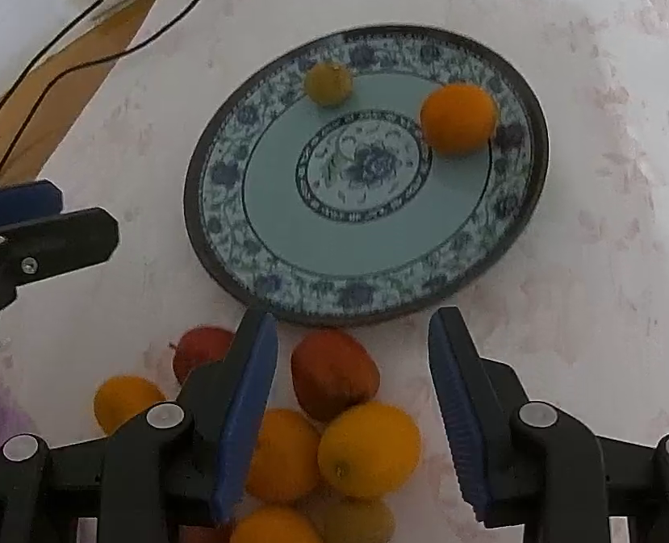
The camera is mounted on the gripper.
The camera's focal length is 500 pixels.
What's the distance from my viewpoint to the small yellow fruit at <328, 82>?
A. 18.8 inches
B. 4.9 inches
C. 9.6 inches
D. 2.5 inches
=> C
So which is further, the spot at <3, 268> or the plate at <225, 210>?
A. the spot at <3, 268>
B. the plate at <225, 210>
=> B
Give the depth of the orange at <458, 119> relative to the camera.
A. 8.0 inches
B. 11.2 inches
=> A
